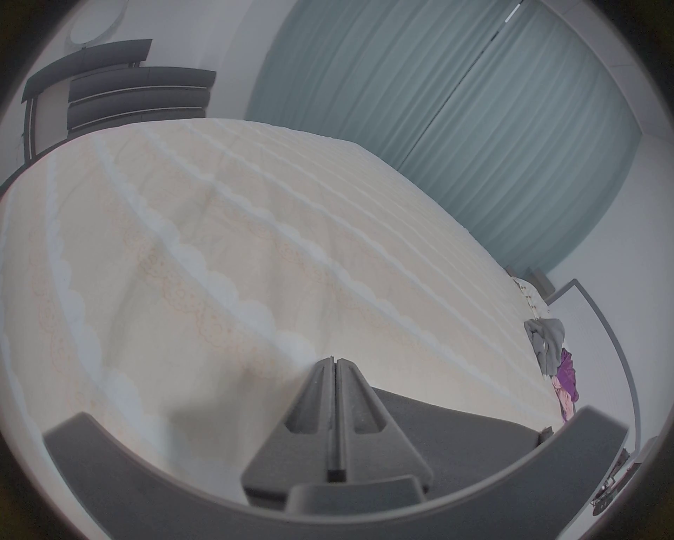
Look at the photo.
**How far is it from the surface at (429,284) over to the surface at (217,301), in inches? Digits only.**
9.4

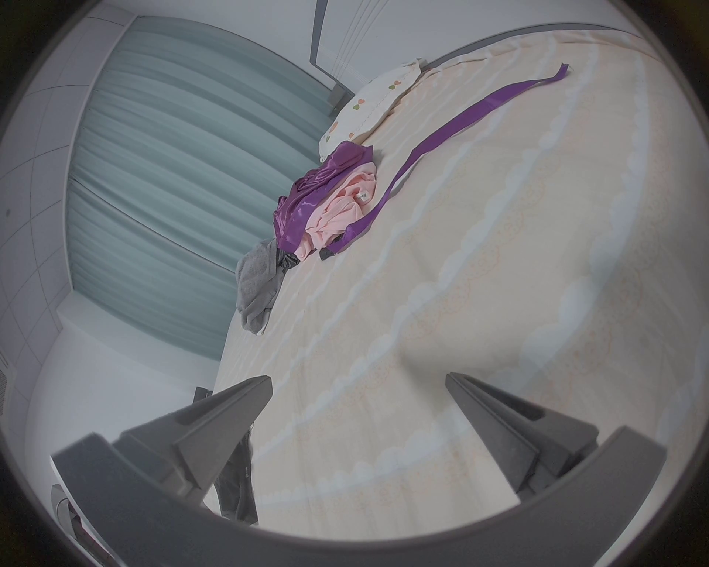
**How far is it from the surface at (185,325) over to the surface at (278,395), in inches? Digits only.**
98.3

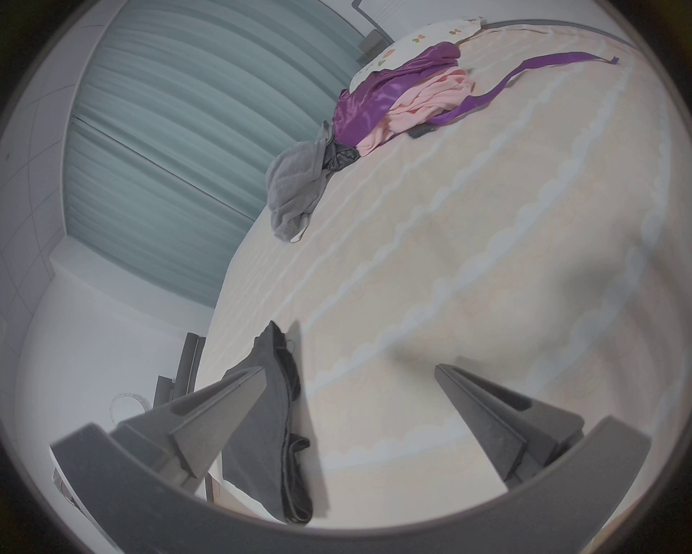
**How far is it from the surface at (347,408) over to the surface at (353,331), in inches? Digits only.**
2.6

